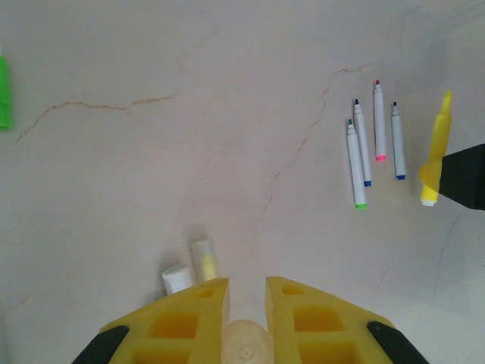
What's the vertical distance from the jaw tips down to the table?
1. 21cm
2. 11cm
2
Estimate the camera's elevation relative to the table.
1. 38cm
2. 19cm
2
